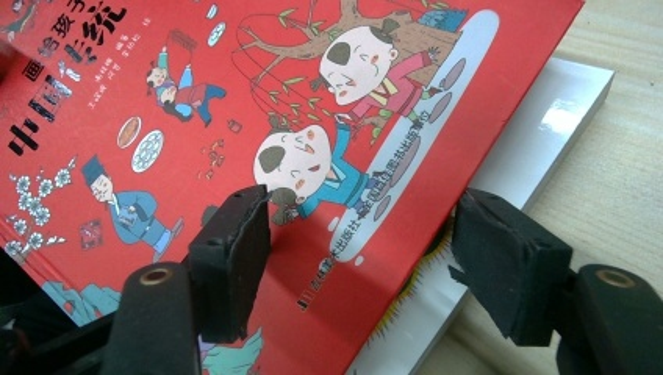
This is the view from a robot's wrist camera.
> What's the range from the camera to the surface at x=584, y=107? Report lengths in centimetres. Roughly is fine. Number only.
11
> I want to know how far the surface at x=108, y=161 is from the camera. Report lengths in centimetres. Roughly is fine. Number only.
13
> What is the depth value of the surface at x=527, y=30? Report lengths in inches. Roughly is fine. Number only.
3
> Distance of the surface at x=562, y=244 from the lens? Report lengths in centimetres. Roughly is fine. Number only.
6
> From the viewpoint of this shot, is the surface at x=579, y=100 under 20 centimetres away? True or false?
true
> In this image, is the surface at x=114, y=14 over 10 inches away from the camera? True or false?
false
